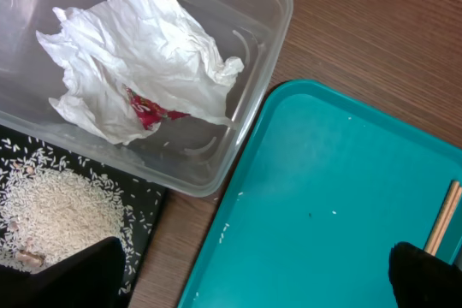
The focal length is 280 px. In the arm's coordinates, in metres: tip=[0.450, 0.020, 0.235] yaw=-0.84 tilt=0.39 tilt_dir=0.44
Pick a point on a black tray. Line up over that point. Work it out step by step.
Black tray: at (142, 223)
Going straight down, the gripper lands at: (235, 168)
Gap right in the picture ≈ -0.108 m
Gap up in the picture ≈ -0.067 m
Picture right, in the arm's axes = (cos(yaw), sin(yaw)) = (cos(-0.84), sin(-0.84)) = (0.667, -0.745)
Picture up, in the arm's axes = (-sin(yaw), cos(yaw)) = (0.745, 0.667)
Move = gap right · picture right + gap up · picture up = -0.108 · (0.667, -0.745) + (-0.067) · (0.745, 0.667) = (-0.122, 0.036) m
Target = tip + move = (0.450, 0.020) + (-0.122, 0.036) = (0.328, 0.056) m
Length of the move = √((-0.122)² + 0.036²) = 0.127 m
Lined up before moving (within 0.02 m)? 0.127 ≥ 0.02, so no
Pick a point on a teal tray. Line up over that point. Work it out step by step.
Teal tray: at (343, 188)
Going straight down, the gripper lands at: (235, 168)
Gap right in the picture ≈ 0.133 m
Gap up in the picture ≈ -0.027 m
Picture right, in the arm's axes = (cos(yaw), sin(yaw)) = (cos(-0.84), sin(-0.84)) = (0.667, -0.745)
Picture up, in the arm's axes = (-sin(yaw), cos(yaw)) = (0.745, 0.667)
Move = gap right · picture right + gap up · picture up = 0.133 · (0.667, -0.745) + (-0.027) · (0.745, 0.667) = (0.069, -0.117) m
Target = tip + move = (0.450, 0.020) + (0.069, -0.117) = (0.519, -0.097) m
Length of the move = √(0.069² + (-0.117)²) = 0.136 m
Lined up before moving (within 0.02 m)? 0.136 ≥ 0.02, so no
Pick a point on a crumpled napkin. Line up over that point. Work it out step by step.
Crumpled napkin: at (146, 59)
Going straight down, the gripper lands at: (235, 168)
Gap right in the picture ≈ -0.089 m
Gap up in the picture ≈ 0.112 m
Picture right, in the arm's axes = (cos(yaw), sin(yaw)) = (cos(-0.84), sin(-0.84)) = (0.667, -0.745)
Picture up, in the arm's axes = (-sin(yaw), cos(yaw)) = (0.745, 0.667)
Move = gap right · picture right + gap up · picture up = -0.089 · (0.667, -0.745) + 0.112 · (0.745, 0.667) = (0.024, 0.141) m
Target = tip + move = (0.450, 0.020) + (0.024, 0.141) = (0.474, 0.161) m
Length of the move = √(0.024² + 0.141²) = 0.143 m
Lined up before moving (within 0.02 m)? 0.143 ≥ 0.02, so no
